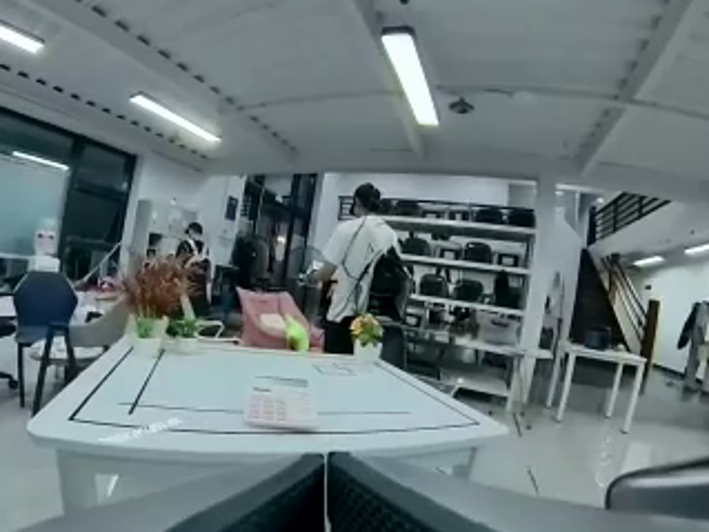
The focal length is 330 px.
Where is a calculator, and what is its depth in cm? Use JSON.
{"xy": [278, 404], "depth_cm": 54.0}
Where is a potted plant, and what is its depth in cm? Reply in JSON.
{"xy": [367, 330], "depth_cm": 100.0}
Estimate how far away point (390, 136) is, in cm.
368.9
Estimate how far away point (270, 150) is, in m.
4.20
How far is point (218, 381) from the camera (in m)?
0.66
